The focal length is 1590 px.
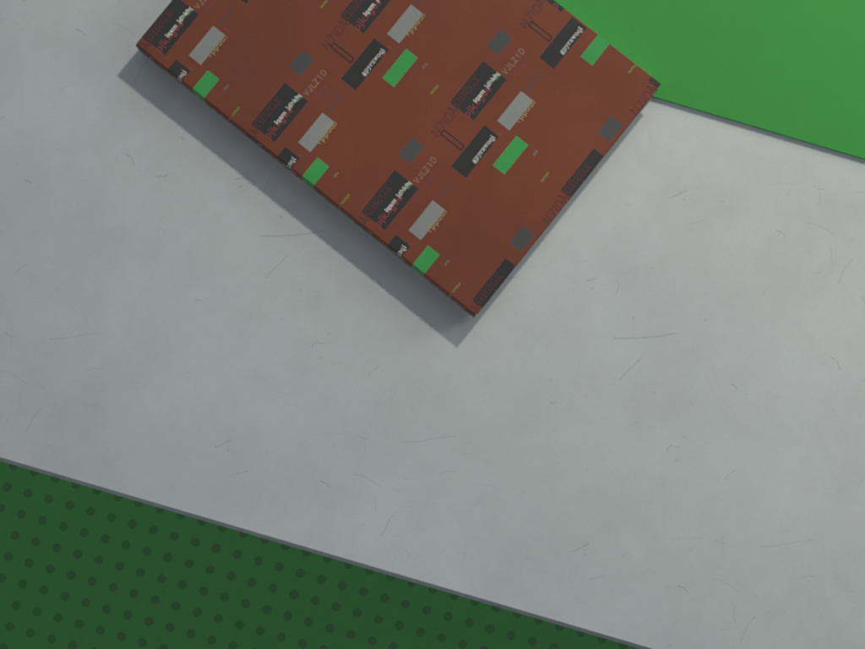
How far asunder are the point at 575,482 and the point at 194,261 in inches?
8.68

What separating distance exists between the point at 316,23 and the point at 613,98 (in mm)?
153

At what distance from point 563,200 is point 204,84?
0.188 metres

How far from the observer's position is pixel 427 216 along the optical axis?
30.93 inches

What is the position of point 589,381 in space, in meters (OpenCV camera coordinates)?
(0.078, 0.029, 0.794)

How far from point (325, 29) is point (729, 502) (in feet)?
1.016

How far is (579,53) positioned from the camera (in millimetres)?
792

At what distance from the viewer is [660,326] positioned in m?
0.796

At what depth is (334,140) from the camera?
2.587 ft

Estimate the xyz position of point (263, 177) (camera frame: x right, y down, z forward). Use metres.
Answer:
(-0.085, -0.074, 0.802)

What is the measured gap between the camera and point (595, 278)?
2.619 ft

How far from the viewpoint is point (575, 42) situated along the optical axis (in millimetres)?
792

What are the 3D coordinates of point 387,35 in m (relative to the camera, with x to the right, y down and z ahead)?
(-0.023, -0.144, 0.793)

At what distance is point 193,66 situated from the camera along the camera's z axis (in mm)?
791

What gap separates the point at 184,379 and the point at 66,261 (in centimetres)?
8.4

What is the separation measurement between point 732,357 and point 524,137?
15.1 centimetres

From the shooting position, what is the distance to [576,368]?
795mm

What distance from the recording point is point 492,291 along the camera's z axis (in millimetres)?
783
